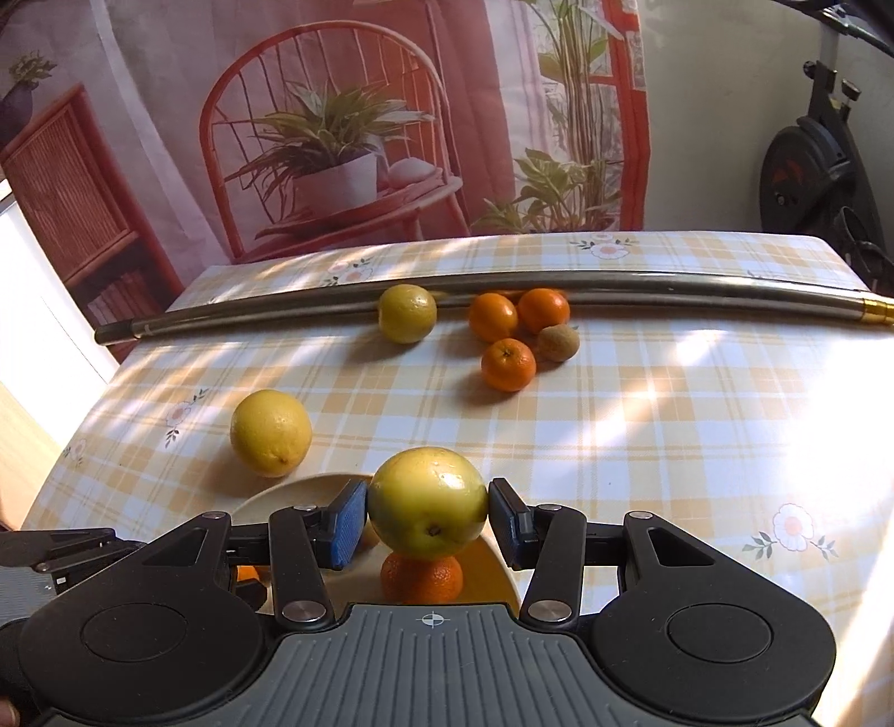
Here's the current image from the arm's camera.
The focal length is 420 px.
If I'm facing the camera, should I look to my left or right of the long metal pole at x=585, y=286 to find the yellow-green fruit at x=271, y=433?
Answer:
right
Were this image turned on its side counterclockwise, would the yellow-green fruit at x=271, y=433 be shown above or below the long metal pole at x=585, y=286?
Answer:
below
If a portrait-mode effect kept the foreground crisp and blurred the background, which of the yellow lemon at x=408, y=308 or the orange at x=411, y=581 would end up blurrier?
Answer:
the yellow lemon
Suppose a radar at the camera lens pinged once. Would the echo off the orange at x=411, y=581 arrive after the echo off the yellow lemon at x=408, y=308?
Answer:
no
